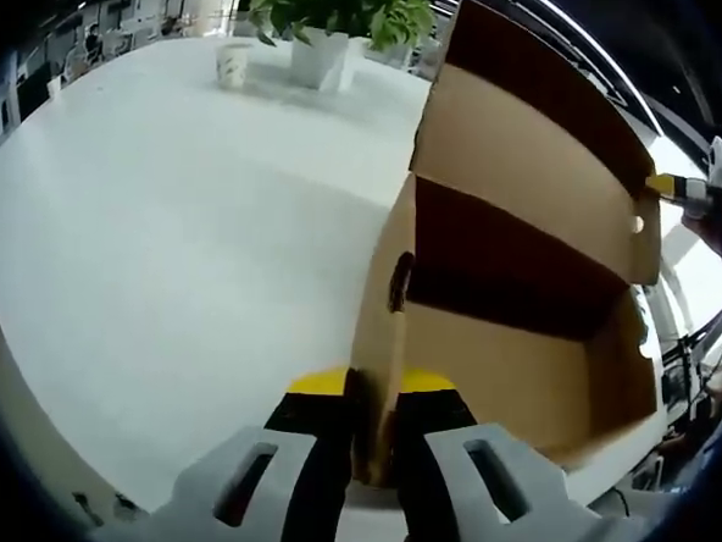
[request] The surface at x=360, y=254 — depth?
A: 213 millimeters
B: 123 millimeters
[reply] A: 213 millimeters
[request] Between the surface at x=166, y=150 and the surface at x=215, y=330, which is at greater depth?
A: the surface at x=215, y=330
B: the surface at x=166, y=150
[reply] B: the surface at x=166, y=150
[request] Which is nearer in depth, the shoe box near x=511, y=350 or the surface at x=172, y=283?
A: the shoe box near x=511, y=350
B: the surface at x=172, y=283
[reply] B: the surface at x=172, y=283
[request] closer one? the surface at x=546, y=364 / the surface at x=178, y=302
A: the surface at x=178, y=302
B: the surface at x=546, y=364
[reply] A: the surface at x=178, y=302
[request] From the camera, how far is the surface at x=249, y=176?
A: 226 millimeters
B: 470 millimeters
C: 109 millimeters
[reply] A: 226 millimeters
